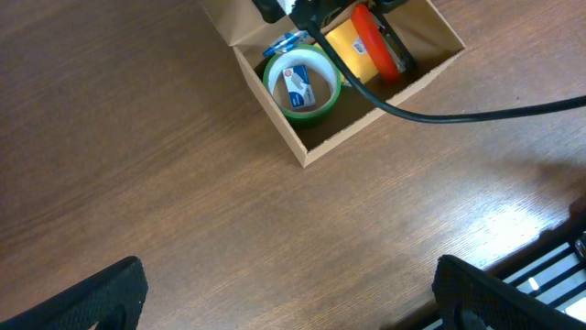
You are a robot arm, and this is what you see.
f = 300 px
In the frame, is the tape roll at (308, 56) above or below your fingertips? Above.
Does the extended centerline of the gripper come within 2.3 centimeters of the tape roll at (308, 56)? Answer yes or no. No.
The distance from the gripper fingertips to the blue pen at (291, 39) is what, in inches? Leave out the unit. 11.7
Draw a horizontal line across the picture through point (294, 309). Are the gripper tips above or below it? Above.
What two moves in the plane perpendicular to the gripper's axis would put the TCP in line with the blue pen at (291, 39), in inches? 0.1 to the left, 2.1 up
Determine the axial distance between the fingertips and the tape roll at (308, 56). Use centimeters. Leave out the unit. 30.8
